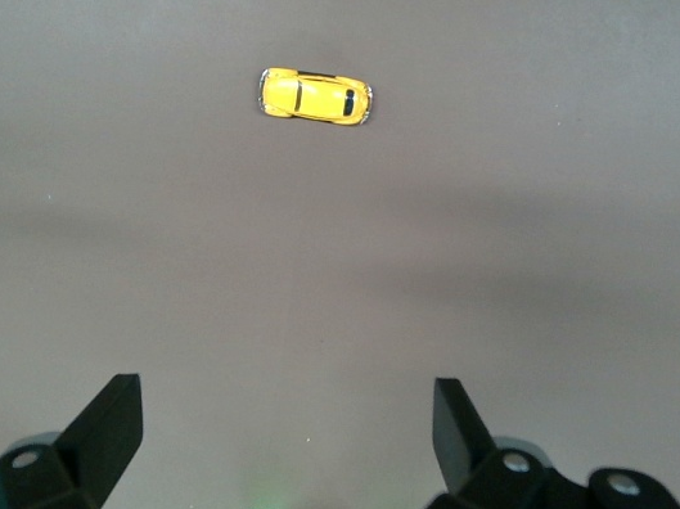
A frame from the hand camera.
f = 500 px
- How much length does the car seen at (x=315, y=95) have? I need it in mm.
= 111
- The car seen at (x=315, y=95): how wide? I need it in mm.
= 45
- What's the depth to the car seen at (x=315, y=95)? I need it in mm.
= 480
